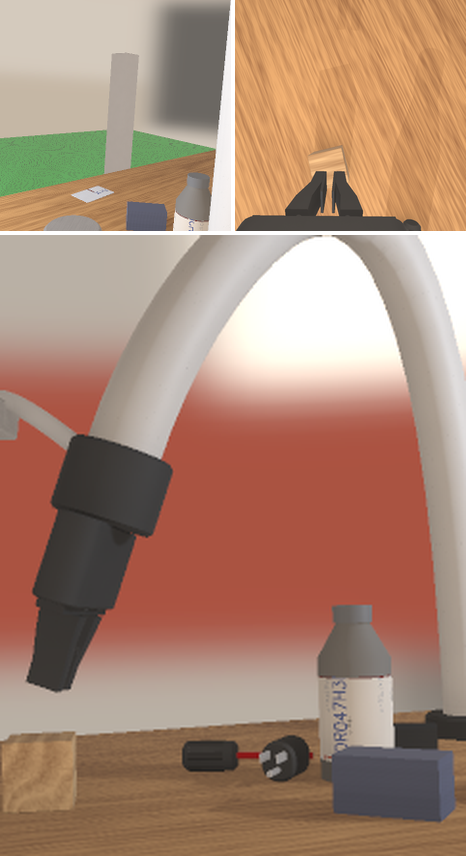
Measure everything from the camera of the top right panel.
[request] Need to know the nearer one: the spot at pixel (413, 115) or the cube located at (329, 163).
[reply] The cube located at (329, 163) is nearer the lens.
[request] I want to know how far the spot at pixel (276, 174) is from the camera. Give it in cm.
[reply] Looks like 25.0 cm.
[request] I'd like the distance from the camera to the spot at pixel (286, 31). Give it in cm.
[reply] It's 27.3 cm away.
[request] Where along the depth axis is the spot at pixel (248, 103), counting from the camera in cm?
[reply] Estimated at 26.0 cm.
